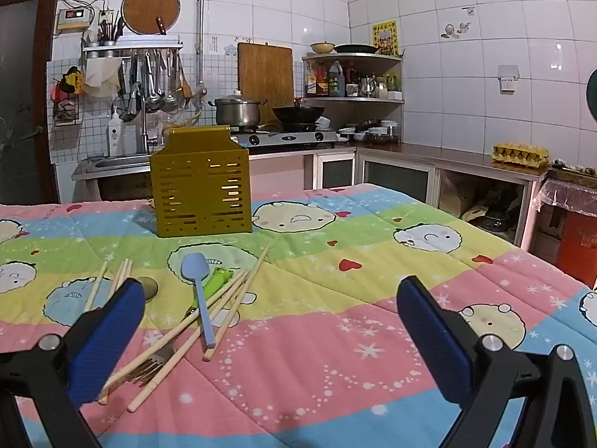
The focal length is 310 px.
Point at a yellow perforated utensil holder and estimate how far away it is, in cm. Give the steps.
Pixel: (200, 173)
Endpoints: (151, 184), (249, 177)
Size in pixels = √((249 − 151)² + (184 − 177)²) = 98 px
Real size ≈ 14.9 cm
Depth = focal length × real size / size in pixels = 310 × 14.9 / 98 = 47.1 cm
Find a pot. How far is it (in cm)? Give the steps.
Pixel: (236, 110)
Endpoints: (208, 104), (259, 112)
Size in pixels = √((259 − 208)² + (112 − 104)²) = 52 px
Real size ≈ 27.7 cm
Depth = focal length × real size / size in pixels = 310 × 27.7 / 52 = 165.1 cm
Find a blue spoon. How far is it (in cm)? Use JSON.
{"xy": [195, 269], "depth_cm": 33.9}
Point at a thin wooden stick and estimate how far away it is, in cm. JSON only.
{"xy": [242, 291], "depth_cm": 29.7}
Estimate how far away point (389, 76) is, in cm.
202.1
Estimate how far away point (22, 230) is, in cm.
43.4
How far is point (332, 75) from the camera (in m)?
2.107
